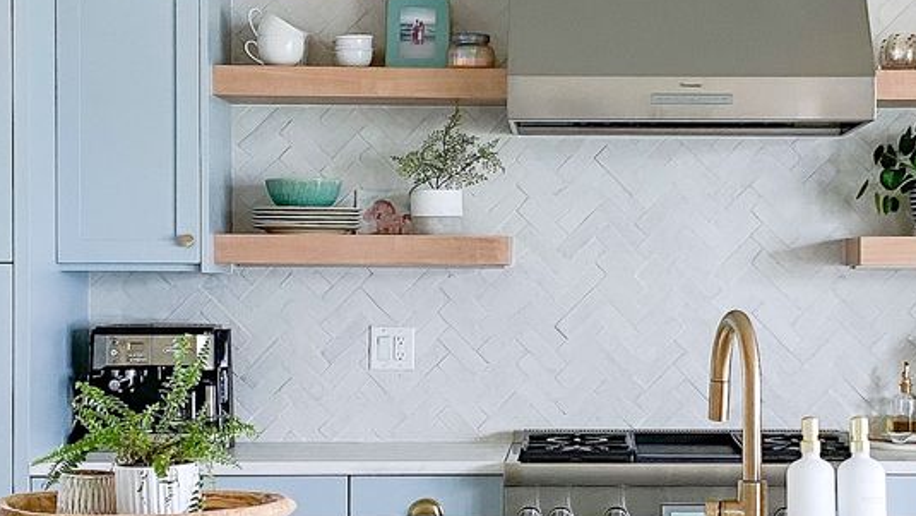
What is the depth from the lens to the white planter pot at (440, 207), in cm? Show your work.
Opposite edges: (409, 210), (464, 210)
Physical size parallel to the image plane: about 13.6 cm
Apparent size = 464 - 409 = 55 px
Focal length: about 1870 px
Depth = focal length * physical size / apparent size = 1870 * 13.6 / 55 = 462.4 cm
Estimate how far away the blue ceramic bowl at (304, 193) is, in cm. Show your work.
Opposite edges: (266, 192), (343, 194)
Physical size parallel to the image plane: about 18.9 cm
Apparent size = sqrt((343 - 266)^2 + (194 - 192)^2) = 77 px
Depth = focal length * physical size / apparent size = 1870 * 18.9 / 77 = 459.0 cm
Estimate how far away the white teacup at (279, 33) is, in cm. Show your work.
Opposite edges: (244, 39), (308, 39)
Physical size parallel to the image plane: about 15.3 cm
Apparent size = 308 - 244 = 64 px
Depth = focal length * physical size / apparent size = 1870 * 15.3 / 64 = 447.0 cm
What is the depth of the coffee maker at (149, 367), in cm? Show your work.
Opposite edges: (83, 372), (234, 375)
Physical size parallel to the image plane: about 35.9 cm
Apparent size = sqrt((234 - 83)^2 + (375 - 372)^2) = 151 px
Depth = focal length * physical size / apparent size = 1870 * 35.9 / 151 = 444.6 cm
